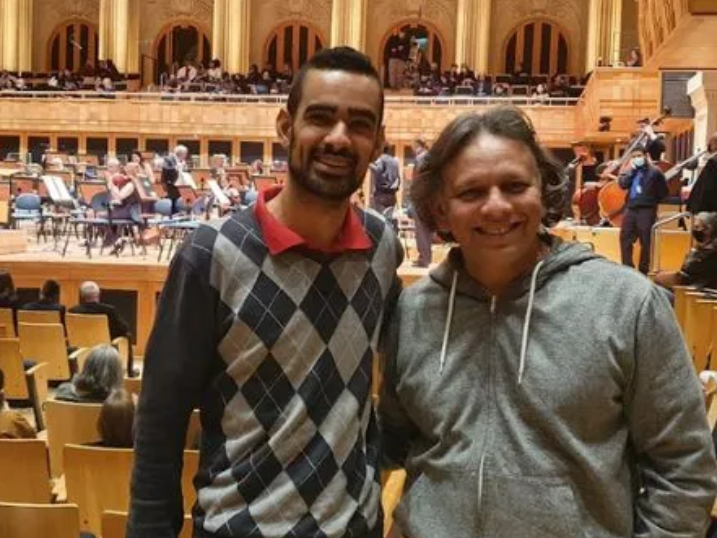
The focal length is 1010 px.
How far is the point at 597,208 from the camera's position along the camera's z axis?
45.1 feet

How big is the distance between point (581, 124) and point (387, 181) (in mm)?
9386

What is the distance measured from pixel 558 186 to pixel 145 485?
806mm

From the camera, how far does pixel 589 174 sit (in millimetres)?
20058

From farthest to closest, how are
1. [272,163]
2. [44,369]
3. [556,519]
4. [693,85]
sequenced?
[272,163] > [693,85] > [44,369] > [556,519]

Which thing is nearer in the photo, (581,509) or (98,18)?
(581,509)

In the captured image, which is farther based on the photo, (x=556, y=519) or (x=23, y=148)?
(x=23, y=148)

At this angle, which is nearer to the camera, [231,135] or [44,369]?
[44,369]

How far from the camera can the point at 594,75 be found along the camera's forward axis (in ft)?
54.8

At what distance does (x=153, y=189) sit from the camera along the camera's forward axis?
1268 centimetres

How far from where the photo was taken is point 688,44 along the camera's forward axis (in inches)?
362

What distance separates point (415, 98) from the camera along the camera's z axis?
71.0 feet

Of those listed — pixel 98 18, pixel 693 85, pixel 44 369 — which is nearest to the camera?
pixel 44 369

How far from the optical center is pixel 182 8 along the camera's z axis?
27.3 metres

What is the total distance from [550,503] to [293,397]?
0.42m

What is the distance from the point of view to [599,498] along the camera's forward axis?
1.49 m

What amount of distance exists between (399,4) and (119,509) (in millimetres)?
24308

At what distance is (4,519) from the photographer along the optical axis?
9.88 ft

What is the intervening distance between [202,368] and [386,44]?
26066 millimetres

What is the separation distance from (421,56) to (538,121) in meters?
6.62

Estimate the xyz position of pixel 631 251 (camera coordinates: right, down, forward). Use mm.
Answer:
(2535, -168, 9523)

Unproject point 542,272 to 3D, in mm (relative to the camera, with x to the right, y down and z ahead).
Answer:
(275, 5, 1532)

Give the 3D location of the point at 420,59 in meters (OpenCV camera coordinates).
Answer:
(1.60, -5.46, 26.28)
